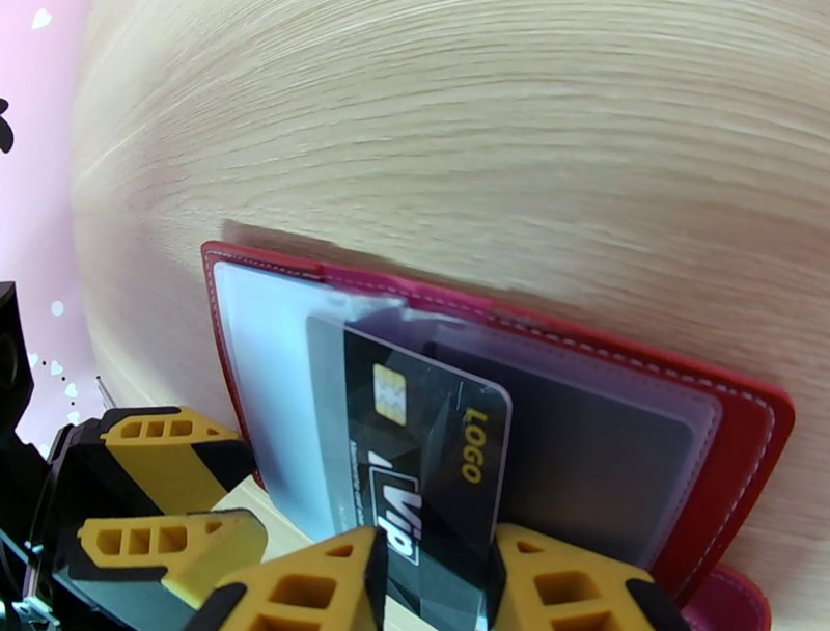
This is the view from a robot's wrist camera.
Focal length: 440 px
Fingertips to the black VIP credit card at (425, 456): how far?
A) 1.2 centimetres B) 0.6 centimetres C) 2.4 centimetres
C) 2.4 centimetres

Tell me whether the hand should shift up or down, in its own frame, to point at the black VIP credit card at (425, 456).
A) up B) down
A) up

